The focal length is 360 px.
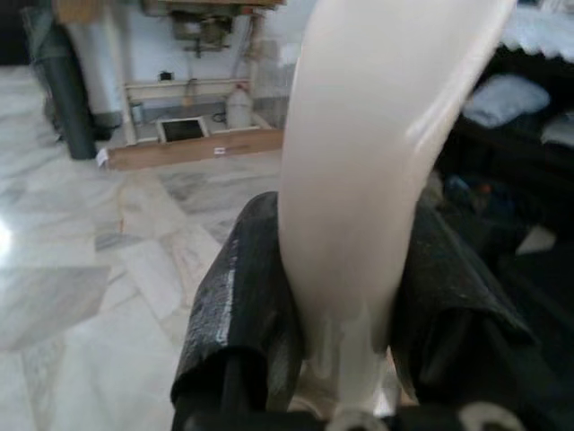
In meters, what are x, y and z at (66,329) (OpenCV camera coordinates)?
(-0.572, 0.302, 0.940)

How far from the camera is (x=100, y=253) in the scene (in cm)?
118.6

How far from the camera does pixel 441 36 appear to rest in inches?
3.36

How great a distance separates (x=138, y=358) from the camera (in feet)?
2.90

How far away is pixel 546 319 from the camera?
0.84 metres

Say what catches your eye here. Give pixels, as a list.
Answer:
- wider cream dustpan handle [377,135]

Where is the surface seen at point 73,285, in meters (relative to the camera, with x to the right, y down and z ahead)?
(-0.631, 0.214, 1.066)

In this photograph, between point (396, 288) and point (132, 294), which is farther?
point (132, 294)

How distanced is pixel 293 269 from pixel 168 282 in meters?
1.11

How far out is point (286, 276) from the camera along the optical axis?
66 millimetres

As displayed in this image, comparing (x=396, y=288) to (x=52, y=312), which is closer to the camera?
(x=396, y=288)

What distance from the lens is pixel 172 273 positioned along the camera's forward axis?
1130 mm

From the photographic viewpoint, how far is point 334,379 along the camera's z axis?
0.07 m

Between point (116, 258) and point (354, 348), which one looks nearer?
point (354, 348)

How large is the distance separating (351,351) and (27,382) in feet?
3.40

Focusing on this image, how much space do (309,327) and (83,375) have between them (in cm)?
98.2

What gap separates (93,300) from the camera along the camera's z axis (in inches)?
40.23

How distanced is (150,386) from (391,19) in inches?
36.86
